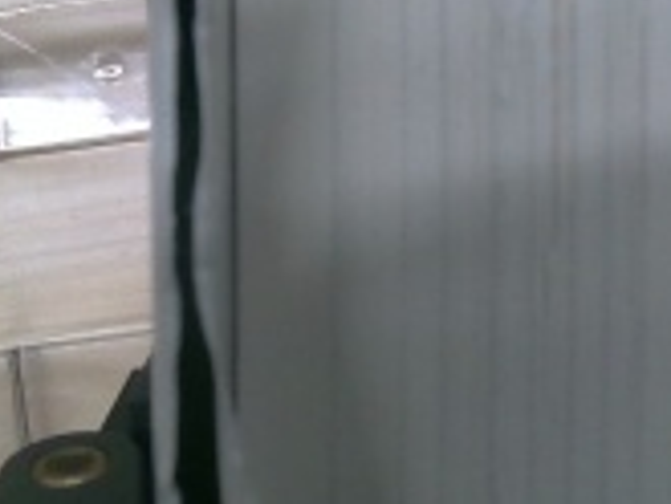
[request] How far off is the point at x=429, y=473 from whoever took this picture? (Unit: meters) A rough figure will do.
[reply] about 0.06 meters
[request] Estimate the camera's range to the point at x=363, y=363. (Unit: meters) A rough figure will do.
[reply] about 0.06 meters
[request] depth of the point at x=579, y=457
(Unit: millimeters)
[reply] about 60 millimeters
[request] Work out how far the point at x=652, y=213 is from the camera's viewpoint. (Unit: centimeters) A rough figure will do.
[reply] about 6 centimeters
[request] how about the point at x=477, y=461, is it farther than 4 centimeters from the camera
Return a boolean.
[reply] true
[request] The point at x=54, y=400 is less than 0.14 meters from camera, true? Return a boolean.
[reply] false
